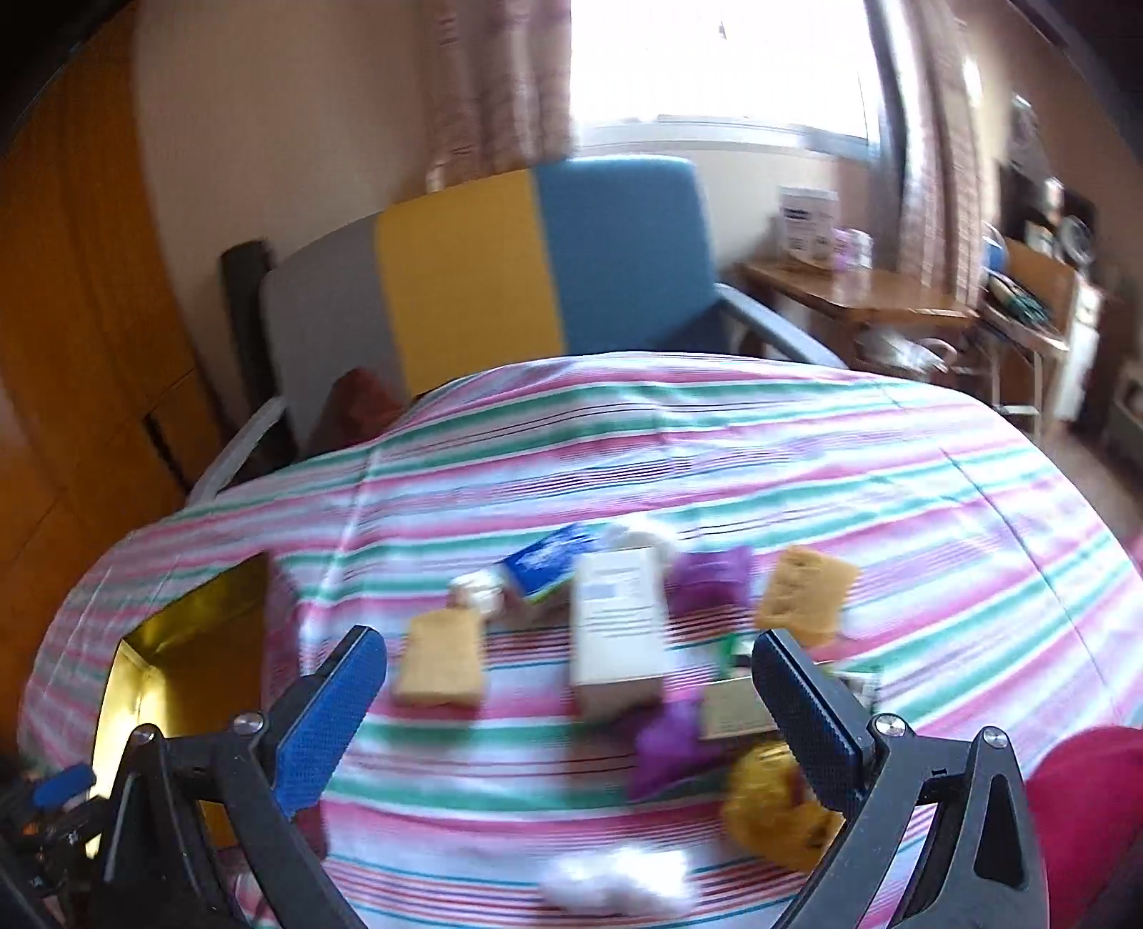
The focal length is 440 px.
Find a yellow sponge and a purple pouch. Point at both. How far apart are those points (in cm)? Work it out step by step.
Yellow sponge: at (442, 659), depth ~ 25.6 cm
Purple pouch: at (704, 579), depth ~ 28.2 cm
Difference across the image ~ 17.7 cm
Depth difference = 28.2 - 25.6 = 2.6 cm
Distance = sqrt(difference across the image**2 + depth difference**2) = sqrt(17.7**2 + 2.6**2) = 17.9 cm
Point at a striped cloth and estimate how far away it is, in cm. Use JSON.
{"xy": [573, 443], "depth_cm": 47.1}
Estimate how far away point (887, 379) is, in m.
0.50
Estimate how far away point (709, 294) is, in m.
0.89
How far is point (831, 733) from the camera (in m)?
0.07
